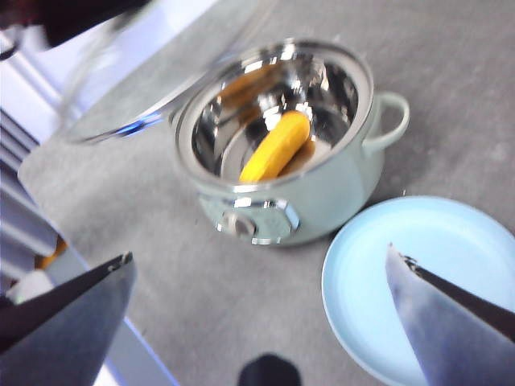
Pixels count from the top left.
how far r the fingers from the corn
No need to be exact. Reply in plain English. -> About 0.32 m straight-line.
